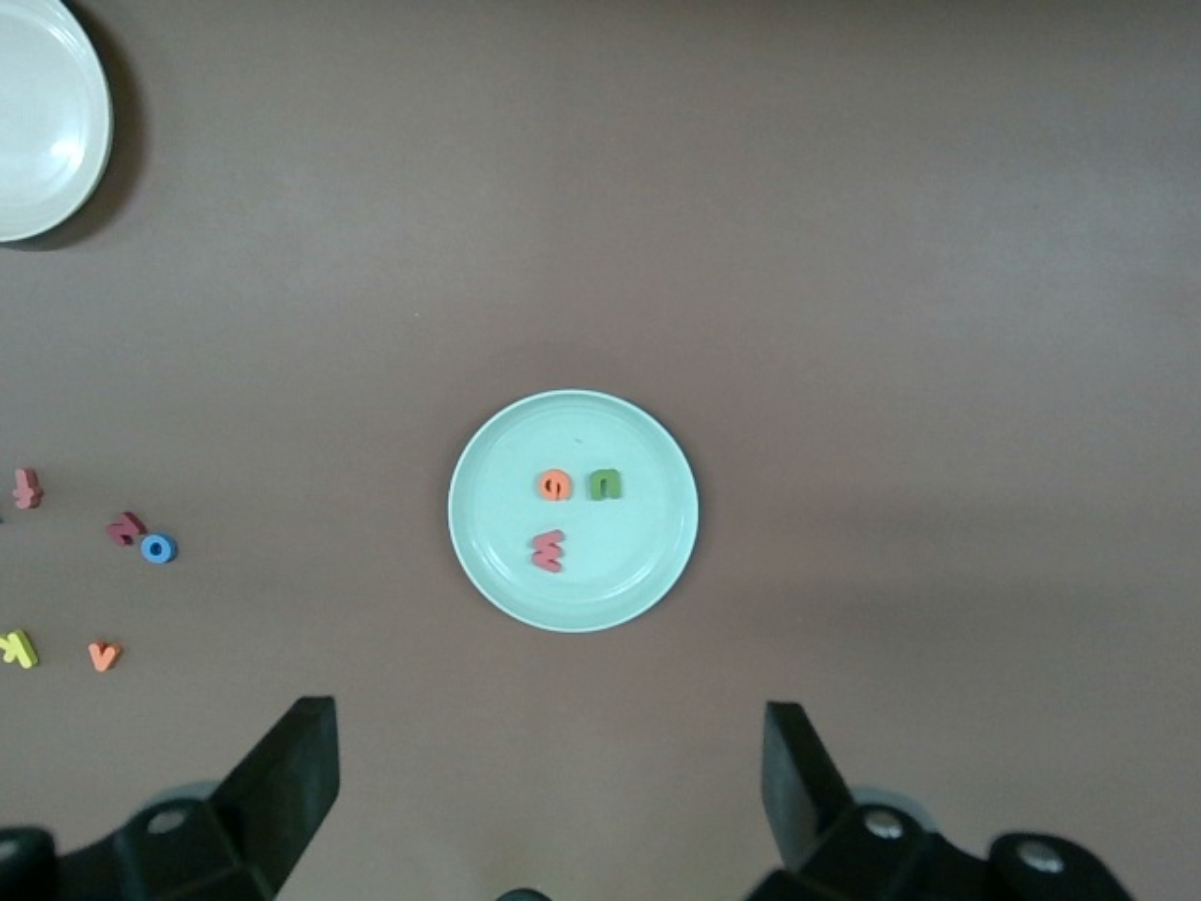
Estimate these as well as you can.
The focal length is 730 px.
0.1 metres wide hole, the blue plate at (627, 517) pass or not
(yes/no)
no
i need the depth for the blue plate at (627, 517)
23.5 inches
